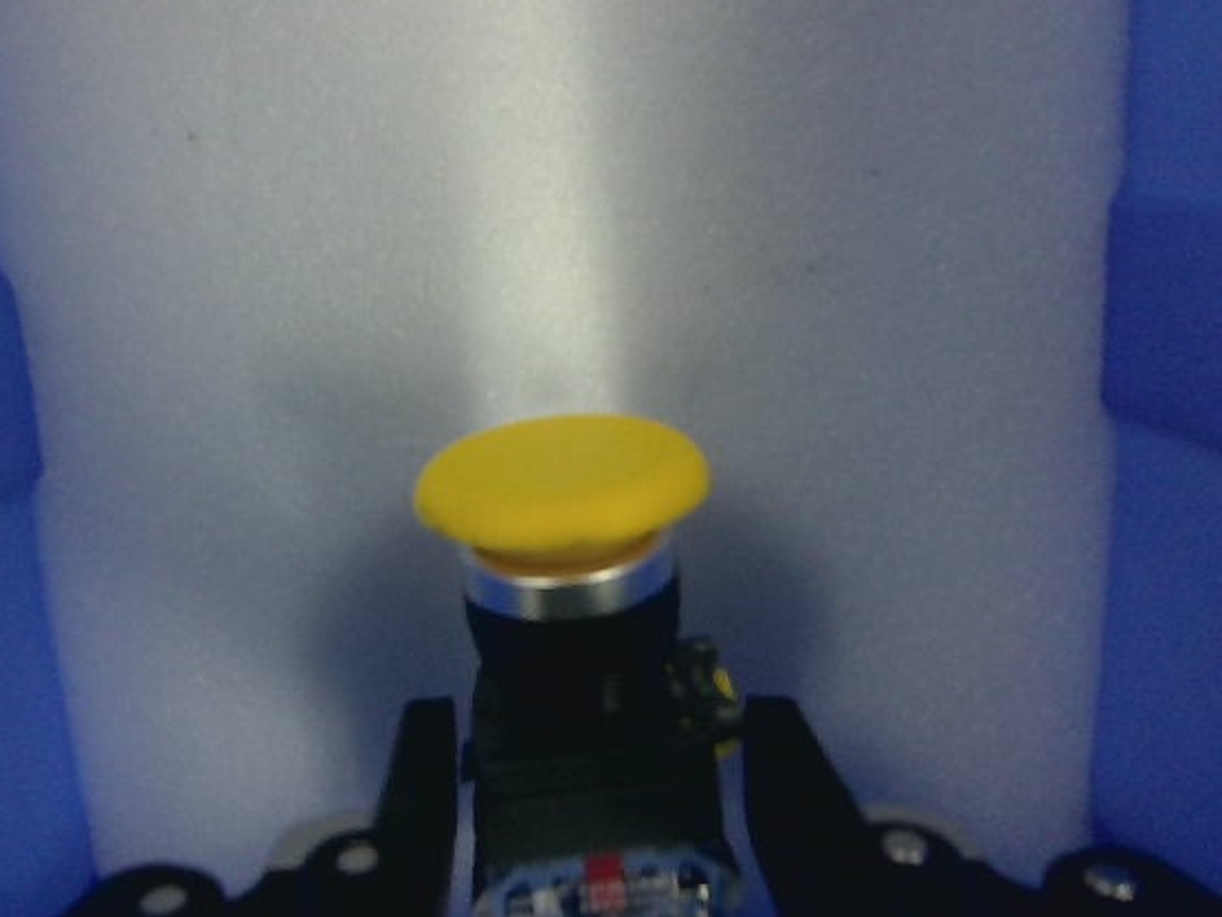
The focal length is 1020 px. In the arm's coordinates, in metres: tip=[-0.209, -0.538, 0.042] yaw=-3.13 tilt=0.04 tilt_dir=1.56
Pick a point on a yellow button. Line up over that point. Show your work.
Yellow button: at (550, 489)
Where the gripper would land: (598, 759)
Error right in the image: about -0.006 m
Error up in the image: about 0.048 m
Image right, in the arm's axes = (cos(yaw), sin(yaw)) = (cos(-3.13), sin(-3.13)) = (-1.000, -0.012)
Image up, in the arm's axes = (-sin(yaw), cos(yaw)) = (0.012, -1.000)
Move = error right * image right + error up * image up = -0.006 * (-1.000, -0.012) + 0.048 * (0.012, -1.000) = (0.007, -0.048) m
New position = tip + move = (-0.209, -0.538) + (0.007, -0.048) = (-0.202, -0.586) m
Distance to move = sqrt(0.007^2 + (-0.048)^2) = 0.049 m
Lined up to begin with (within 0.02 m)? 0.049 >= 0.02, so no
